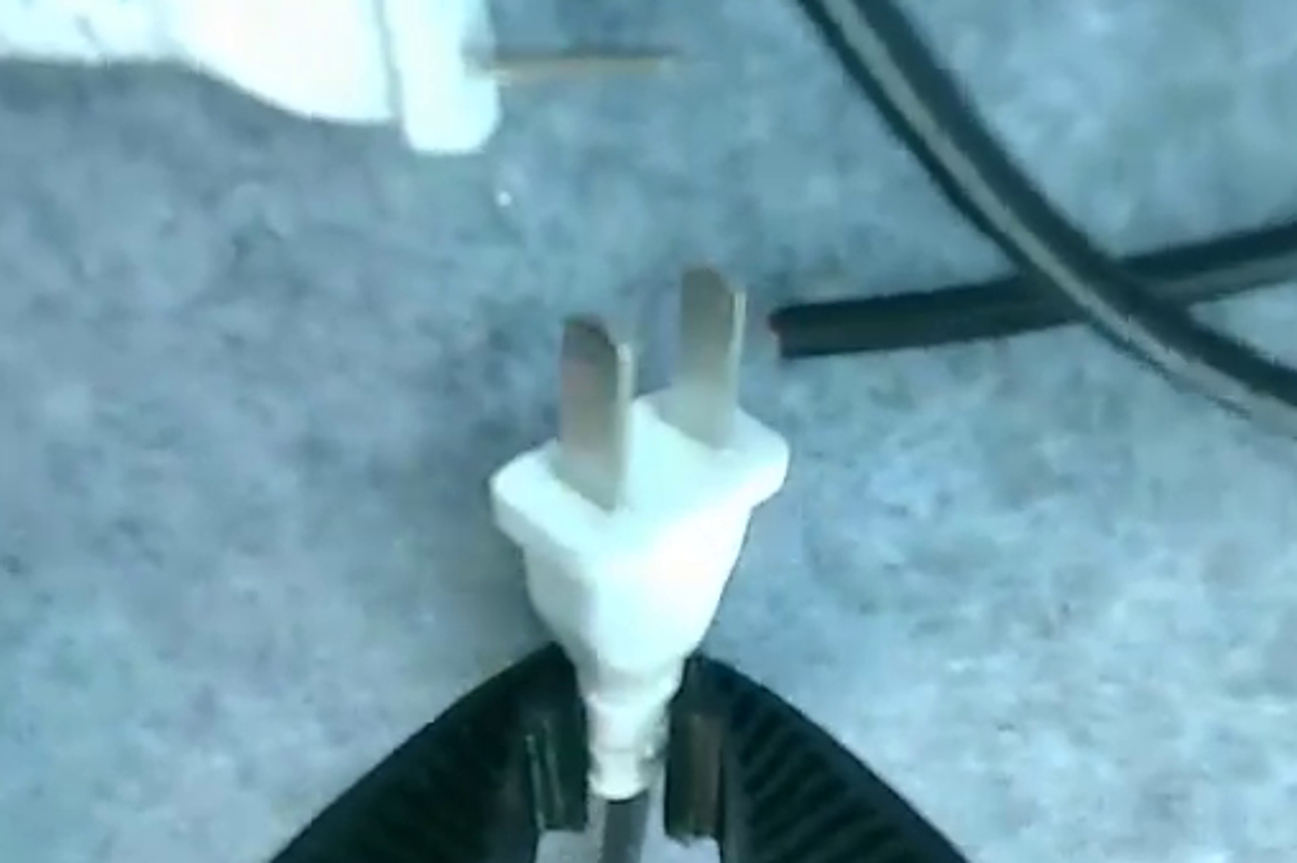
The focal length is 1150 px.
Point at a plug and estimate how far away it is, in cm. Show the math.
Pixel: (624, 514)
Endpoints: (503, 467), (734, 567)
Size in the image = sqrt((734 - 503)**2 + (567 - 467)**2) = 252 px
Physical size ~ 2.1 cm
Depth = focal length * physical size / size in the image = 1150 * 2.1 / 252 = 9.6 cm
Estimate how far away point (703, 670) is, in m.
0.110
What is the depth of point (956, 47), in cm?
8.7
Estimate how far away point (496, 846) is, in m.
0.096
